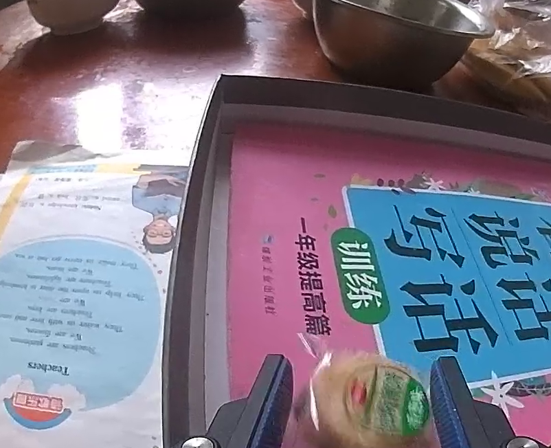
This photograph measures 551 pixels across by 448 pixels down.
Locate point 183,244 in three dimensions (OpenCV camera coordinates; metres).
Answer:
(-0.032, 0.007, 0.145)

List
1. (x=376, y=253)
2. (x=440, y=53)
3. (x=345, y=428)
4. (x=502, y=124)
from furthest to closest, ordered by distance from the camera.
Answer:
1. (x=440, y=53)
2. (x=502, y=124)
3. (x=376, y=253)
4. (x=345, y=428)

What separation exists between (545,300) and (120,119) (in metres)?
0.27

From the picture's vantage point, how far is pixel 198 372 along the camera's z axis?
0.13 meters

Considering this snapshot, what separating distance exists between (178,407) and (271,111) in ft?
0.59

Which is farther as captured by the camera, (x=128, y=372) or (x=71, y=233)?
(x=71, y=233)

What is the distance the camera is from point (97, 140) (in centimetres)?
24.4

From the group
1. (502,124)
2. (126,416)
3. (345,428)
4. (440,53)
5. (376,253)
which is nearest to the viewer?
(345,428)

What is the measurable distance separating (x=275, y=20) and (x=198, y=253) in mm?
355

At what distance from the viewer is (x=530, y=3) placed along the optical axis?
328mm

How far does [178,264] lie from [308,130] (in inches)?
5.49

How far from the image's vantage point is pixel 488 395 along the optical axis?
0.455 feet

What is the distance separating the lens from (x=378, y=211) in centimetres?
20.7

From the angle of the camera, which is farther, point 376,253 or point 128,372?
point 376,253

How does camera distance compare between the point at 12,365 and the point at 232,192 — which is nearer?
the point at 12,365

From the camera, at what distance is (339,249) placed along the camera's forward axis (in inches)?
7.33

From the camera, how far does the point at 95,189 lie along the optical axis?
0.695 ft

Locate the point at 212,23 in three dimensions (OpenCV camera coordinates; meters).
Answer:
(-0.073, -0.206, 0.405)

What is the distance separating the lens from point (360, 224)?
0.651ft

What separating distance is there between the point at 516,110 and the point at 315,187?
10.76 inches

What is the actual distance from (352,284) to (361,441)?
7.7cm

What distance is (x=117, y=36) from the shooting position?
0.37 metres

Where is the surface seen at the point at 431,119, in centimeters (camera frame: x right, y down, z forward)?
(9.7, -6.8, 25.2)
